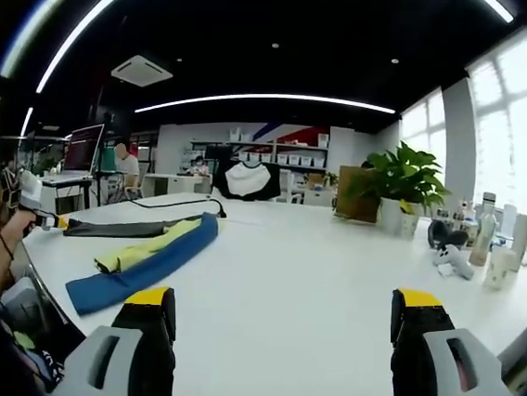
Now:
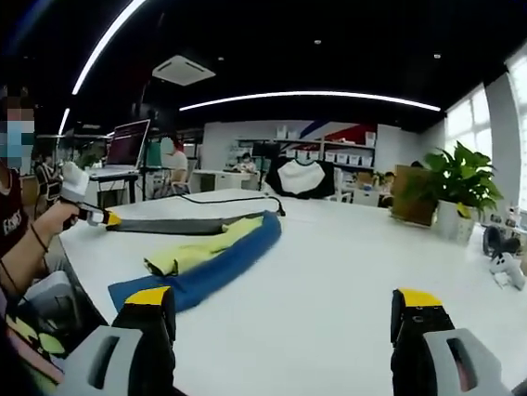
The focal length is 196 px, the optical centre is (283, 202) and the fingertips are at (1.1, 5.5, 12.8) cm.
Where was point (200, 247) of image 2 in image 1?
[141, 247]
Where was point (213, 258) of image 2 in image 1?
[150, 257]
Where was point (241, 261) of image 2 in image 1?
[176, 260]
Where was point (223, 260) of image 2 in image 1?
[160, 259]
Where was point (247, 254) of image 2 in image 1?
[182, 253]
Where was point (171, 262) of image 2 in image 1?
[115, 261]
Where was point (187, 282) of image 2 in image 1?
[129, 278]
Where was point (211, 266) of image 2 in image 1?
[148, 264]
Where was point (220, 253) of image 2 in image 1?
[157, 252]
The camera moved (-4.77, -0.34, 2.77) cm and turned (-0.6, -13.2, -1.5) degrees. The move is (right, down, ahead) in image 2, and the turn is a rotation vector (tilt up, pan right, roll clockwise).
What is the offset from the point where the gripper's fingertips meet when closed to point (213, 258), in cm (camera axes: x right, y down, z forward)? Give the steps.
In image 1: (150, 257)
Lens distortion: too large to triangulate
Estimated depth ≈ 27.1 cm
Right of the camera ≈ -10.4 cm
Down from the camera ≈ 8.4 cm
From the fingertips = (right, down, depth) − fingertips = (-10.4, 8.4, 27.1) − (1.1, 5.5, 12.8) = (-11.5, 2.9, 14.3) cm
Between the fingers? no
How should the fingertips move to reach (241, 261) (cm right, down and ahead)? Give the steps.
In image 1: (176, 260)
Lens distortion: too large to triangulate
Estimated depth ≈ 29.4 cm
Right of the camera ≈ -6.6 cm
Down from the camera ≈ 9.3 cm
From the fingertips = (right, down, depth) − fingertips = (-6.6, 9.3, 29.4) − (1.1, 5.5, 12.8) = (-7.7, 3.8, 16.6) cm
Between the fingers? no
